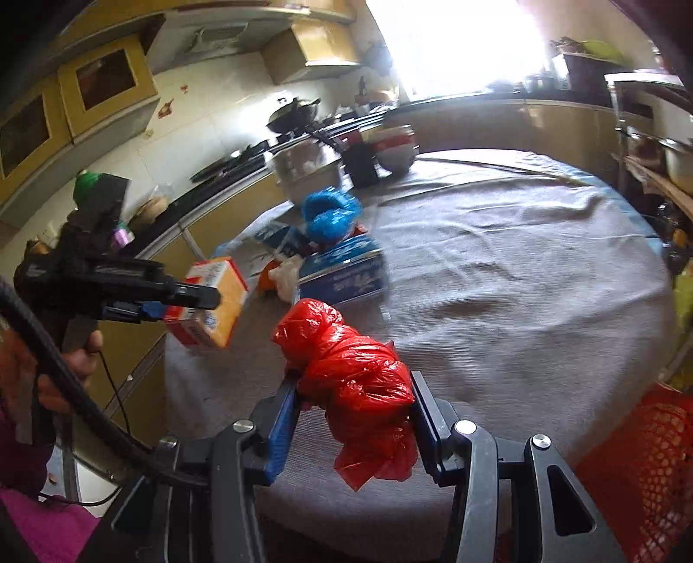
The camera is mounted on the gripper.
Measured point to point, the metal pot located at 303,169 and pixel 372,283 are 43.2 cm apart.
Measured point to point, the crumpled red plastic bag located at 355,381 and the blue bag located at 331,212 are 22.9 cm apart.
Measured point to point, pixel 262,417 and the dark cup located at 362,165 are 60.5 cm apart.
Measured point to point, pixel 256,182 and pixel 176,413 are 77.8 cm apart.
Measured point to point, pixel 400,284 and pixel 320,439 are 16.6 cm apart.
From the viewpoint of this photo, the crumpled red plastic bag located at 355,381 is 9.6 cm away.
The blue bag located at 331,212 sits 28.3 cm from the camera.
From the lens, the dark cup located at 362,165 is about 56.2 cm away.
